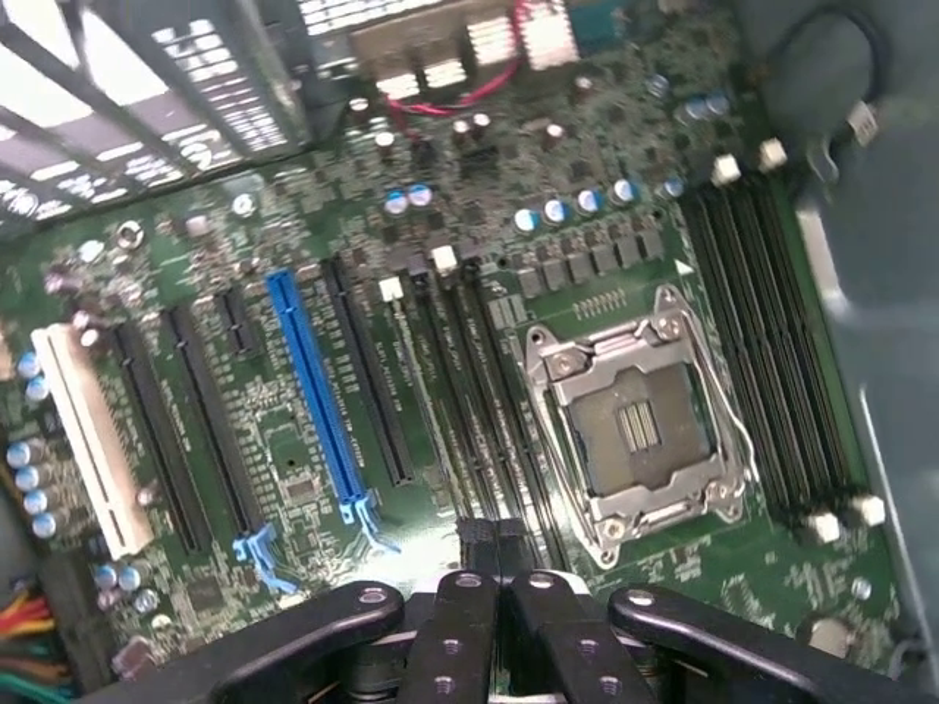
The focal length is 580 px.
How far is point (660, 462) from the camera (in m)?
0.234
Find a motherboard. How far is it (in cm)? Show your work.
Position in the image: (530, 307)
Endpoints: (38, 539), (823, 320)
Size in the image = √((823 − 38)² + (539 − 320)²) = 815 px
Physical size ≈ 32.2 cm
Distance = focal length × physical size / size in the image = 580 × 32.2 / 815 = 22.9 cm
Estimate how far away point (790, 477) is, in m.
0.237
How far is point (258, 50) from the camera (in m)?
0.146
